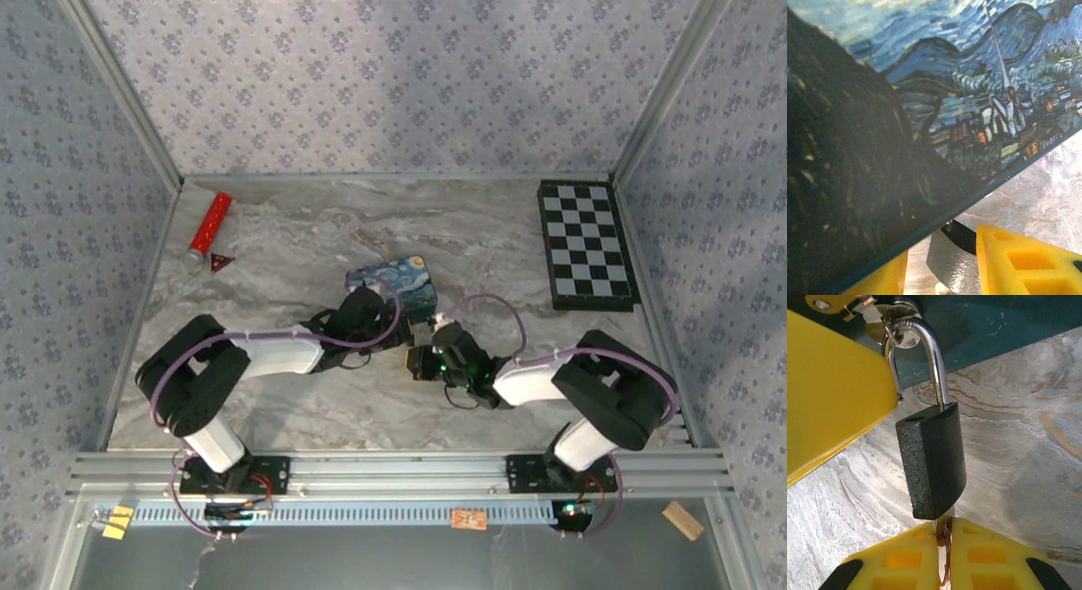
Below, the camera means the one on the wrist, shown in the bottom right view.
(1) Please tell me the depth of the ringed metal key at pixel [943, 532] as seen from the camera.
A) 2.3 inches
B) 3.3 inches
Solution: B)
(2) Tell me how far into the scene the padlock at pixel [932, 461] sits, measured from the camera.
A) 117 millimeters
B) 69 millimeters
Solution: B)
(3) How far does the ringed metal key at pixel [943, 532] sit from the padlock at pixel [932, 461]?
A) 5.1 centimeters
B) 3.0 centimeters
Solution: B)
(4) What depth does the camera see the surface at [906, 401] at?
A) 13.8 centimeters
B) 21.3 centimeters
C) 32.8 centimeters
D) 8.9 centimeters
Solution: A)
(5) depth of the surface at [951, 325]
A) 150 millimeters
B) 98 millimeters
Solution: B)
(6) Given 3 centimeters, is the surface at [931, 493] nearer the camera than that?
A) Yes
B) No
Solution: B)
